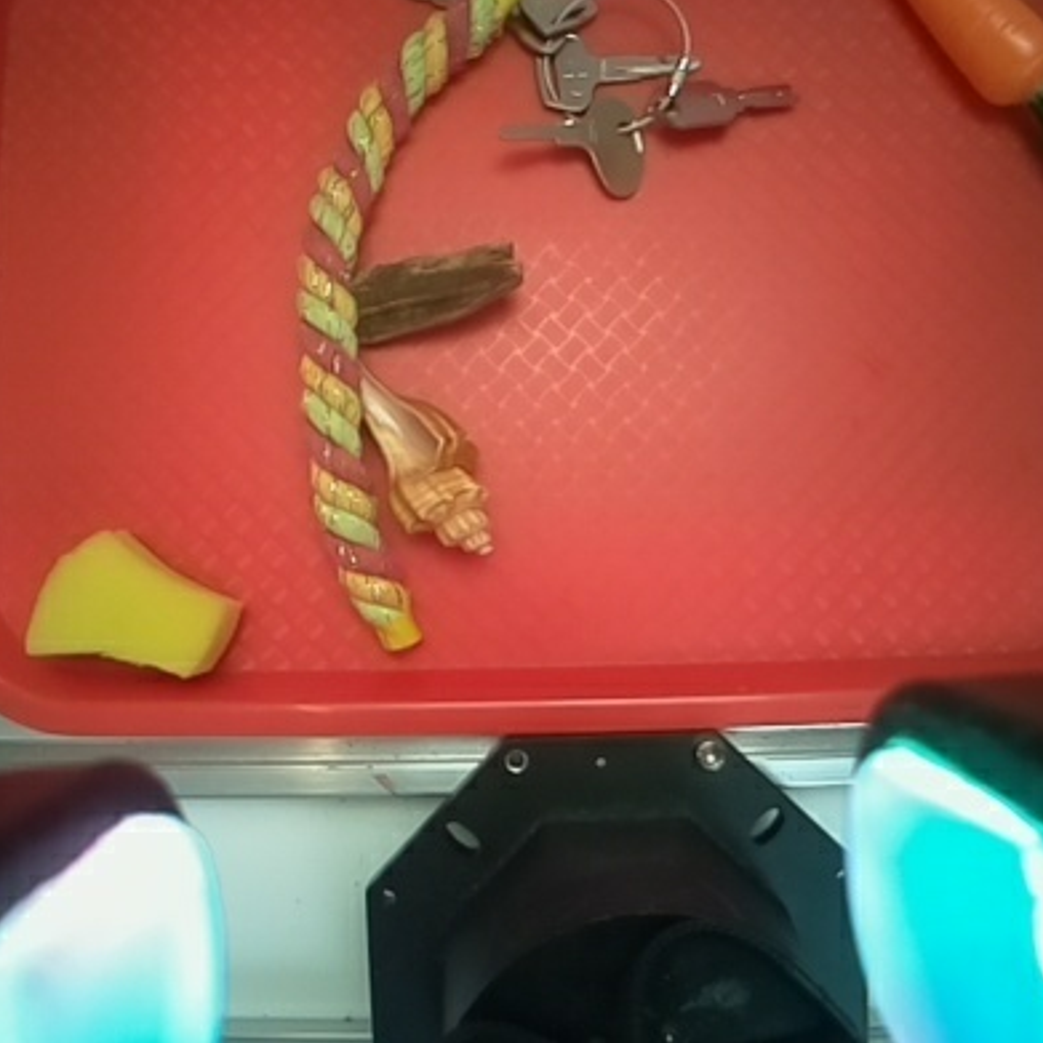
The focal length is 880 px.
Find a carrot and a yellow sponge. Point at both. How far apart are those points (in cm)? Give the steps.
Carrot: at (964, 1), depth ≈ 28.0 cm
Yellow sponge: at (129, 606), depth ≈ 26.1 cm
Difference in the image plane ≈ 33.0 cm
Depth difference = 28.0 - 26.1 = 1.9 cm
Distance = √(difference in the image plane² + depth difference²) = √(33.0² + 1.9²) = 33.1 cm
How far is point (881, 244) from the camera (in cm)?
29.3
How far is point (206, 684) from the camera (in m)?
0.27
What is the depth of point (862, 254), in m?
0.29
